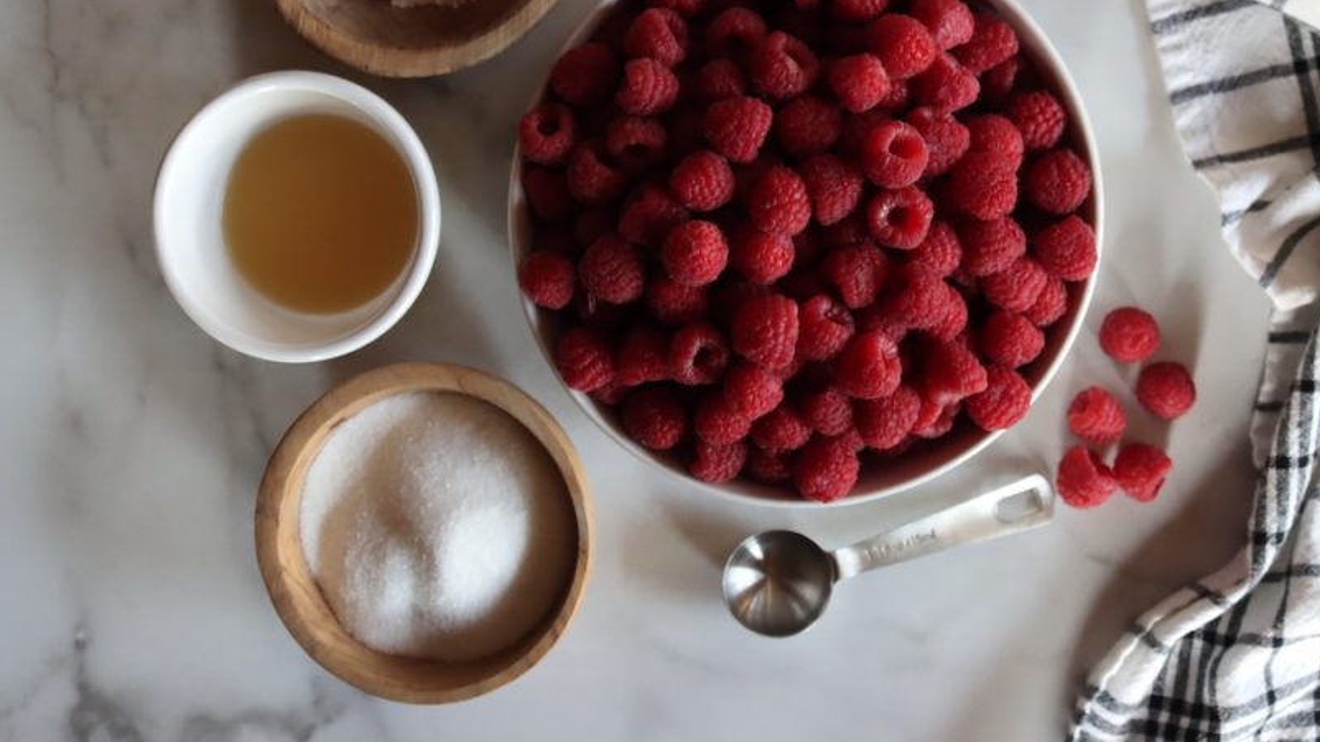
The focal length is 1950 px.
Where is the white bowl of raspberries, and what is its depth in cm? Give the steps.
Location: (808, 211)
Edge pixels: (509, 231), (1101, 201)
Span in pixels = √((1101 − 509)² + (231 − 201)²) = 593 px
Actual span ≈ 19.2 cm
Depth = focal length × actual span ÷ span in pixels = 1950 × 19.2 ÷ 593 = 63.1 cm
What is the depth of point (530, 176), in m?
0.646
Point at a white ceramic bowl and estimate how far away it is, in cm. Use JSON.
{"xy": [1034, 46], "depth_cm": 65.2}
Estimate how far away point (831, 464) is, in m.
0.637
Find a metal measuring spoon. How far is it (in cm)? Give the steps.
Location: (808, 573)
Edge pixels: (725, 599), (1050, 496)
Span in pixels = √((1050 − 725)² + (599 − 496)²) = 341 px
Actual span ≈ 12.4 cm
Depth = focal length × actual span ÷ span in pixels = 1950 × 12.4 ÷ 341 = 70.9 cm
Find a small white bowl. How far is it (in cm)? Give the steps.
Location: (208, 244)
Edge pixels: (272, 359), (278, 73)
Span in pixels = √((278 − 272)² + (359 − 73)²) = 286 px
Actual span ≈ 9.5 cm
Depth = focal length × actual span ÷ span in pixels = 1950 × 9.5 ÷ 286 = 64.8 cm
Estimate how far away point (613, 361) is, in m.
0.635
